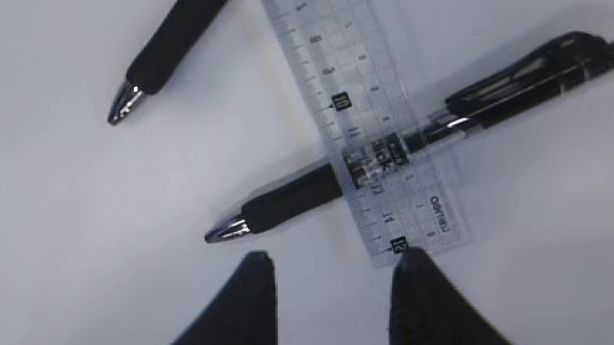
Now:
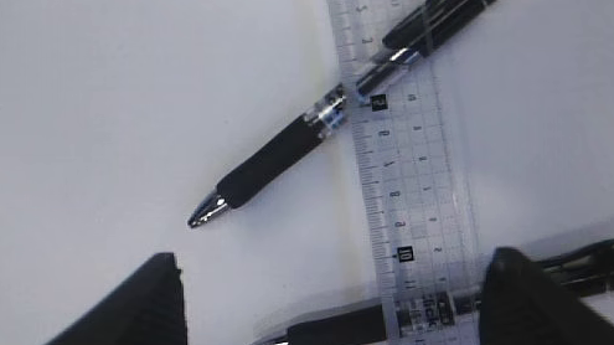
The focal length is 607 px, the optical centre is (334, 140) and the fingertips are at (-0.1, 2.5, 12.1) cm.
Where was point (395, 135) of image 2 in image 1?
out of view
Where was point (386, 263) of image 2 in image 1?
[324, 115]
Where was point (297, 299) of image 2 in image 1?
[245, 174]
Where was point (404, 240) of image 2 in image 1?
[337, 86]
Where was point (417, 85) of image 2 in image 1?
out of view
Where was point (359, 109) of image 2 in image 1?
out of view
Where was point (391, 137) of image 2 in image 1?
out of view
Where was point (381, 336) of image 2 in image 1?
[337, 193]
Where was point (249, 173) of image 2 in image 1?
[156, 51]
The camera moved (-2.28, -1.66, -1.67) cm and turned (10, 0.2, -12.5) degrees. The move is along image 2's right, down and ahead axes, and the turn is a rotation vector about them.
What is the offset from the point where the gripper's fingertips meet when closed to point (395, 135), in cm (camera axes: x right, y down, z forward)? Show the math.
In image 1: out of view, so can't triangulate
Depth ≈ 19.9 cm
Right of the camera = (x − centre x) × depth ÷ focal length = (395 − 334) × 19.9 ÷ 607 = 2.0 cm
Down from the camera = (y − centre y) × depth ÷ focal length = (135 − 140) × 19.9 ÷ 607 = -0.2 cm
From the fingertips = (right, down, depth) − fingertips = (2.0, -0.2, 19.9) − (-0.1, 2.5, 12.1) = (2.1, -2.7, 7.8) cm
If I closed now, would that point be between the fingertips? no
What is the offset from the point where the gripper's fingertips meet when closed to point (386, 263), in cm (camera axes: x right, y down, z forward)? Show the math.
In image 1: (324, 115)
Lens distortion: small
With the camera's turn undone = (324, 115) rotated by (-10, -0.2, 12.5) degrees = (316, 219)
Parallax in x = 316 − 386 = -70 px
Pixels from centre = 316 − 334 = -18 px
Depth = (focal length × move right − pixels from centre × move ahead) ÷ parallax = (607 × (-2.28) − (-18) × (-1.67)) ÷ (-70) = (-1383.96 − 30.06) ÷ (-70) = -1414.02 ÷ (-70) = 20.2 cm
Right of the camera = (x − centre x) × depth ÷ focal length = (386 − 334) × 20.2 ÷ 607 = 1.7 cm
Down from the camera = (y − centre y) × depth ÷ focal length = (263 − 140) × 20.2 ÷ 607 = 4.1 cm
From the fingertips = (right, down, depth) − fingertips = (1.7, 4.1, 20.2) − (-0.1, 2.5, 12.1) = (1.8, 1.6, 8.1) cm
If I closed now, would that point be between the fingertips? no
